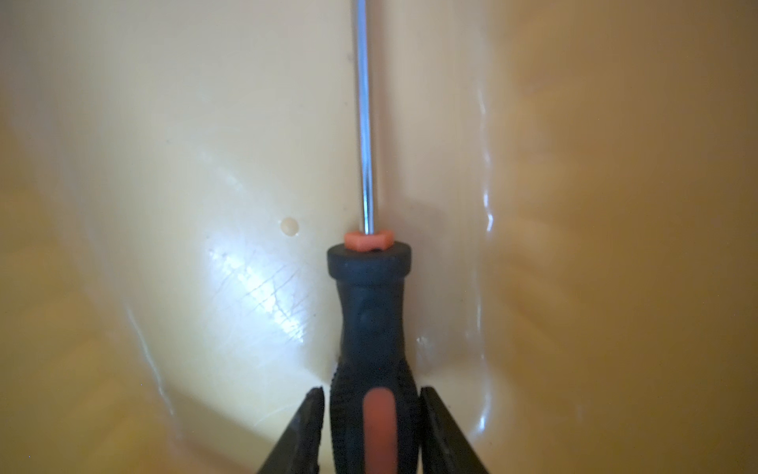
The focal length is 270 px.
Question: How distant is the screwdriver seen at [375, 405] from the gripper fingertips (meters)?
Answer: Looks like 0.014 meters.

